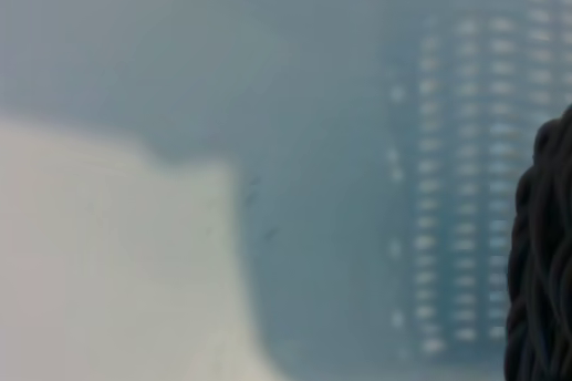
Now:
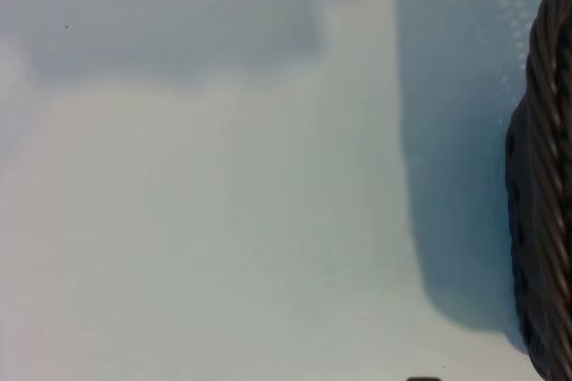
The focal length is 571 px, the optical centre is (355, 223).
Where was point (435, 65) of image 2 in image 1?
out of view
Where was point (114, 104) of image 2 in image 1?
out of view
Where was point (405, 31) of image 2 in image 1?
out of view
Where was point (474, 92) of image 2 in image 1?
out of view
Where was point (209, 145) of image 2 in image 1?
out of view
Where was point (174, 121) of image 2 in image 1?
out of view
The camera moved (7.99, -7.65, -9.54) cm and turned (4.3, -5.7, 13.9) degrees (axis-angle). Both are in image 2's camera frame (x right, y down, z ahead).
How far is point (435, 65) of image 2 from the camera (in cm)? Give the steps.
Same point in image 1: out of view, so can't triangulate
Depth ≈ 33.8 cm
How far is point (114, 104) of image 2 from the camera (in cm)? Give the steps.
Same point in image 1: out of view, so can't triangulate
Depth ≈ 30.3 cm
